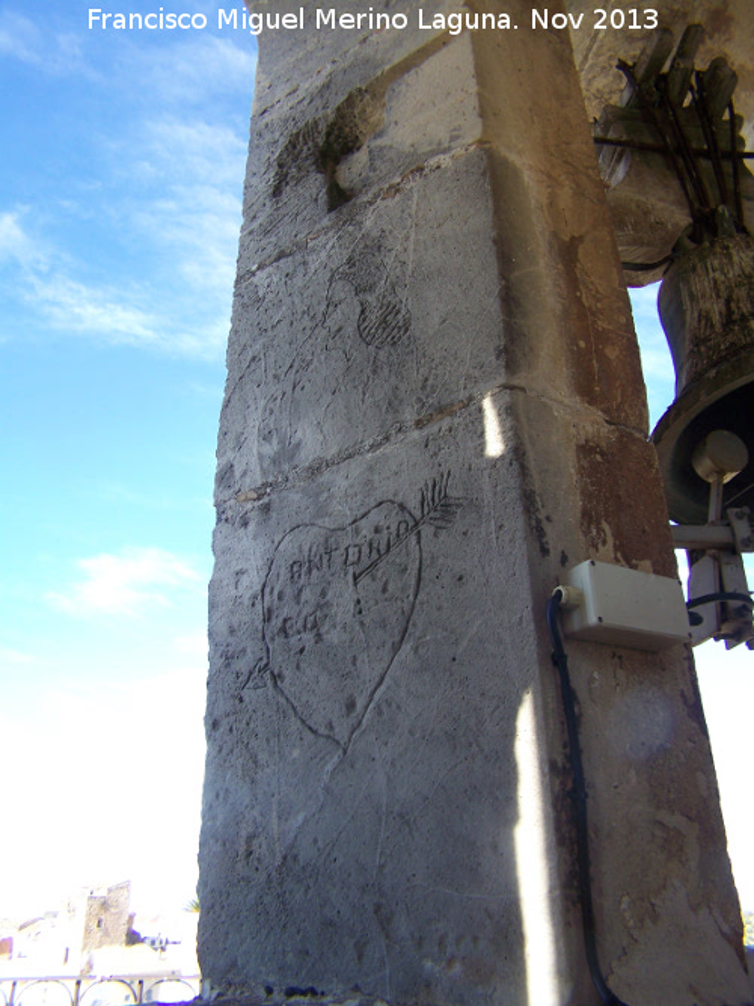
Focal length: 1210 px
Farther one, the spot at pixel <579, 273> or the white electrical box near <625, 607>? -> the spot at pixel <579, 273>
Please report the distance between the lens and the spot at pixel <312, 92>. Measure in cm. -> about 232.7 centimetres
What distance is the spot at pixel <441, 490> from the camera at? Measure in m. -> about 1.706 metres
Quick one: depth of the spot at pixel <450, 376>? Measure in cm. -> about 177.2 centimetres
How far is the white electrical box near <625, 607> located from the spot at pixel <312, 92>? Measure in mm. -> about 1279 millimetres
